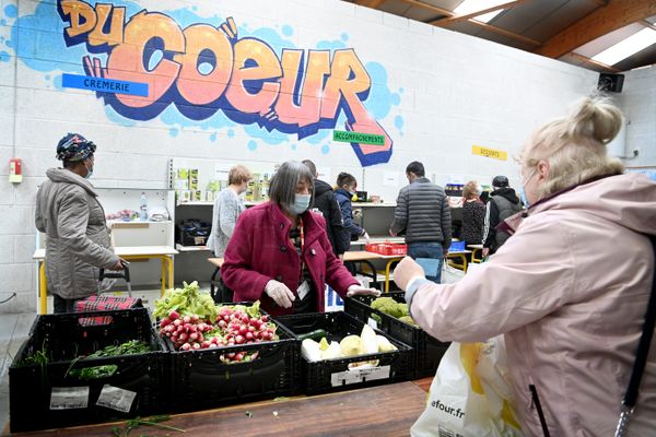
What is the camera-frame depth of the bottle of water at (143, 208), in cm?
538.3
